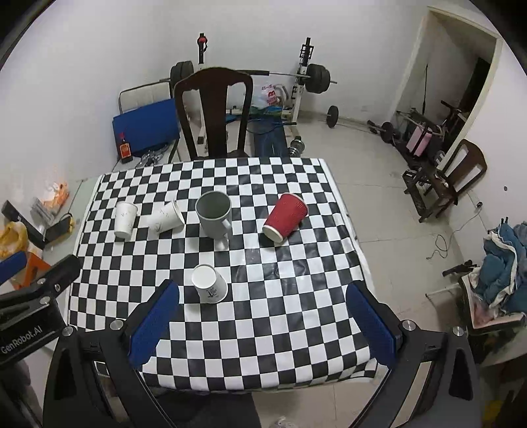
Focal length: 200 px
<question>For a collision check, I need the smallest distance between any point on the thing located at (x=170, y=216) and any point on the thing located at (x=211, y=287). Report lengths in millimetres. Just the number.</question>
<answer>156</answer>
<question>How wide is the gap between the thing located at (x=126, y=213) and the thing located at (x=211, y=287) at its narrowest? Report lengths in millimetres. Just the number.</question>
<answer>250</answer>
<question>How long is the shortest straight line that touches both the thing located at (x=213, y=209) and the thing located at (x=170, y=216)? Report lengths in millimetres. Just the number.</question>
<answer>48</answer>
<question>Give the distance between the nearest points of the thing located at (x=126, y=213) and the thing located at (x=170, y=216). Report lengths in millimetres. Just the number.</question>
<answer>64</answer>
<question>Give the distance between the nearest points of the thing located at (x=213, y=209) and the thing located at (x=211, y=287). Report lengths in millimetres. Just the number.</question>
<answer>94</answer>
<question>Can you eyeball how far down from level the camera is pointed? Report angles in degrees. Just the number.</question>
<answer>55</answer>
